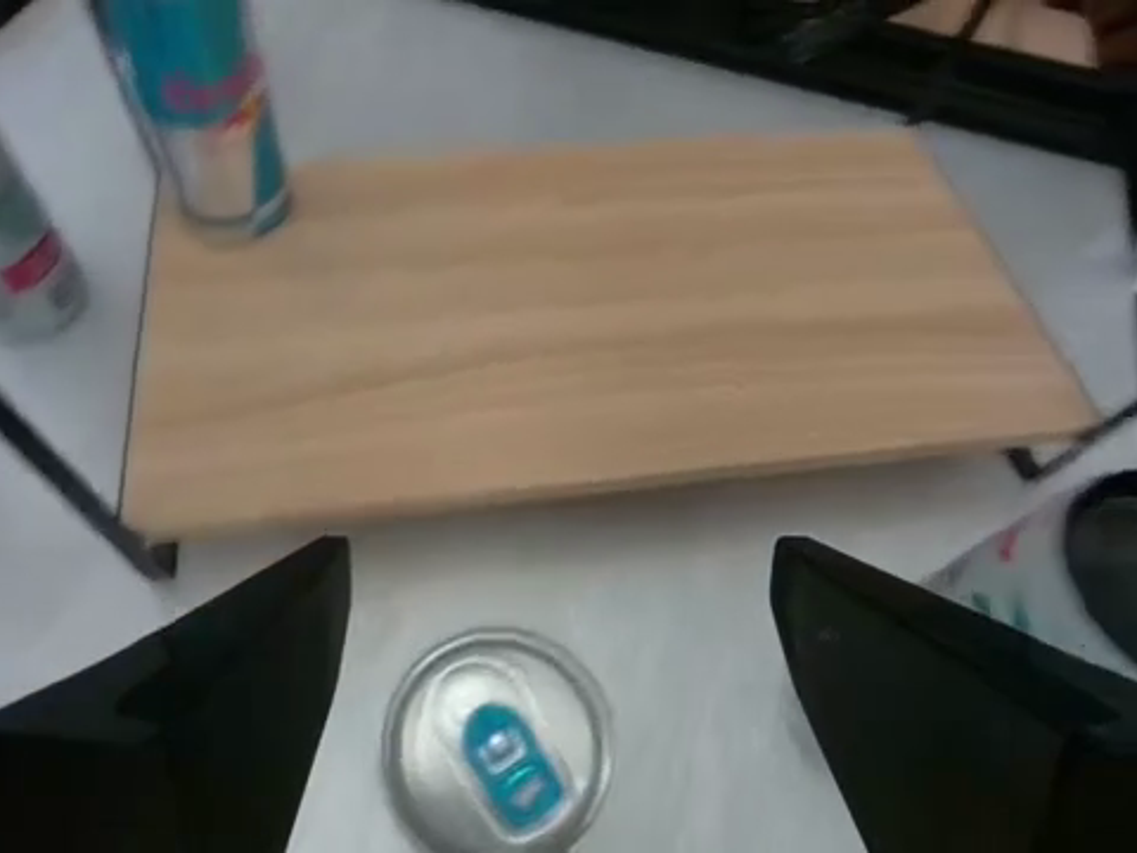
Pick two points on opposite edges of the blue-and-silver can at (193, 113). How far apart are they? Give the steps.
True size ≈ 4.7 cm
Endpoints: (151, 126), (267, 93)
Size in the image = √((267 - 151)² + (126 - 93)²) = 121 px
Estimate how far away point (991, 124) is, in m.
0.489
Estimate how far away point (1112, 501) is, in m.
0.176
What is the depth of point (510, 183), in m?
0.375
